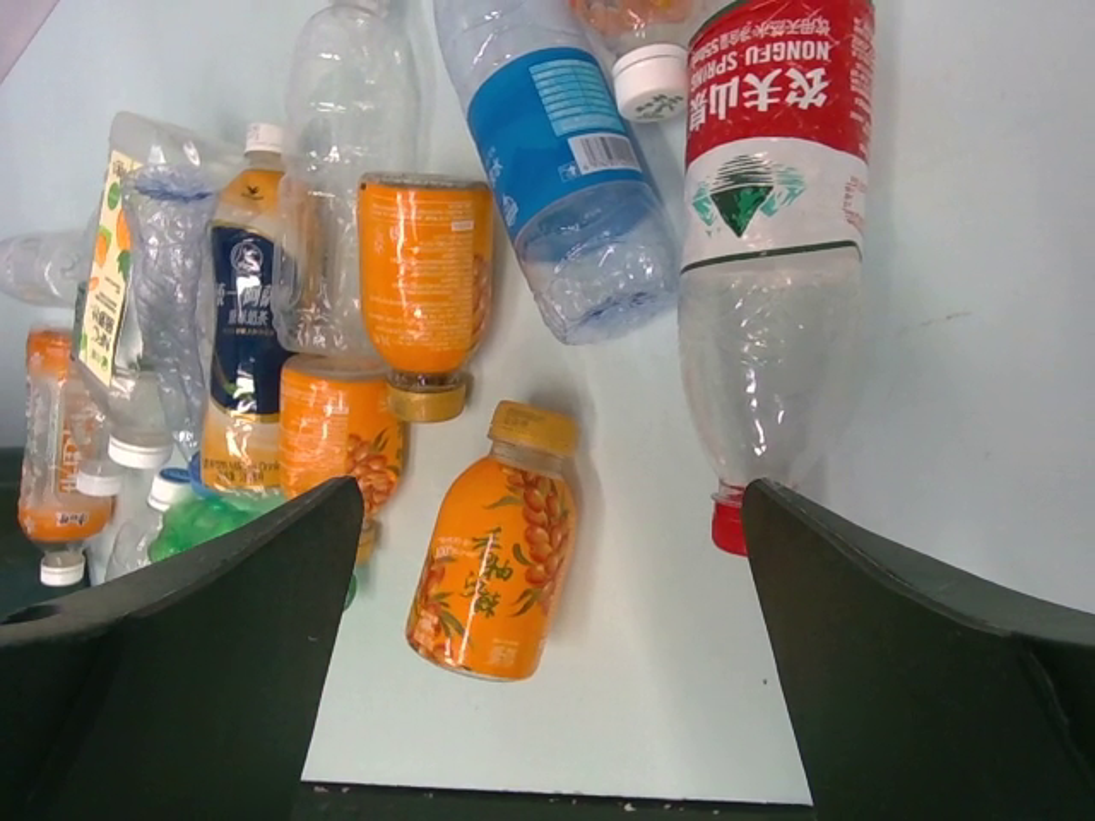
- width of the orange bottle at x=507, y=520 in scene: 0.06 metres
- the orange bottle at x=507, y=520 end-to-end length: 0.12 metres
- the orange bottle at x=507, y=520 vs the red-and-white label nearer: The red-and-white label
